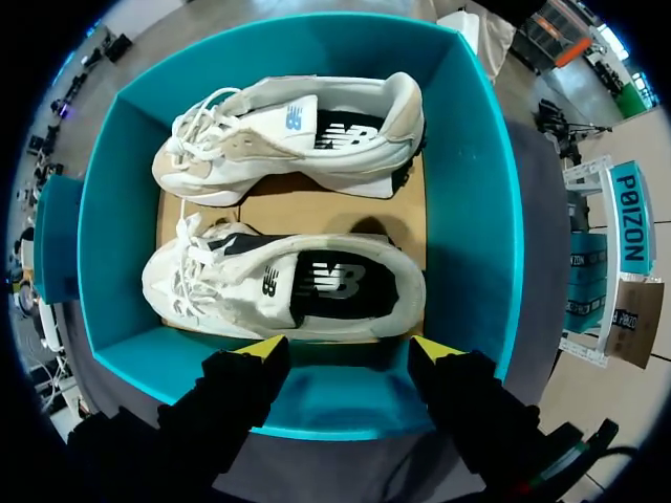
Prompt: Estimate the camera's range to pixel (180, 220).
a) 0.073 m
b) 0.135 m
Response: b

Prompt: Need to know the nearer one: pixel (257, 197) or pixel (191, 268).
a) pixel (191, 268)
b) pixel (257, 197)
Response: a

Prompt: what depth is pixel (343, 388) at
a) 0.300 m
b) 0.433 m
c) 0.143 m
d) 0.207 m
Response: c

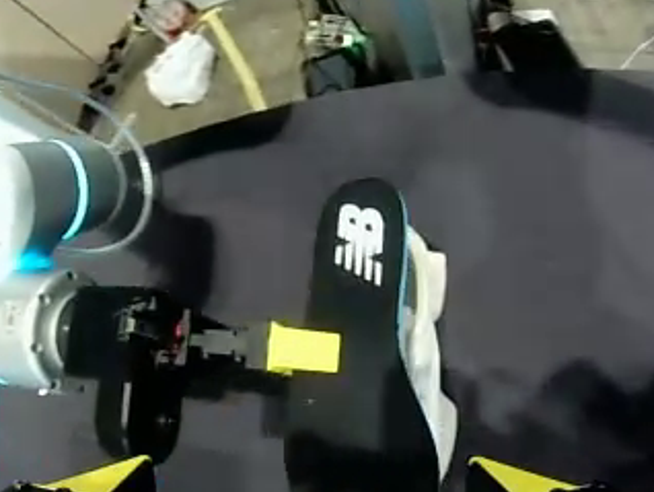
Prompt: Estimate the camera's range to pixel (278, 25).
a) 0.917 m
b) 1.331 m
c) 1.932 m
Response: c

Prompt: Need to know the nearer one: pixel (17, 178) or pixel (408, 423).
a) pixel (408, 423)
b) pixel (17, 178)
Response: a

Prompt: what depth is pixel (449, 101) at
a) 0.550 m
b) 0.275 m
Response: a

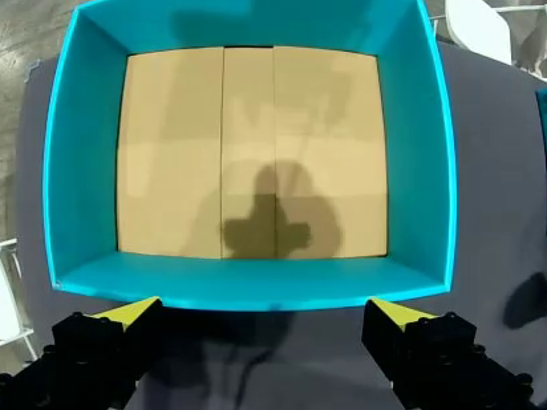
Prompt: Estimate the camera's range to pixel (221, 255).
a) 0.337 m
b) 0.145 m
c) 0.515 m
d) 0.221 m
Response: a

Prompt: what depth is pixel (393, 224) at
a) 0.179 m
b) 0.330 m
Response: b

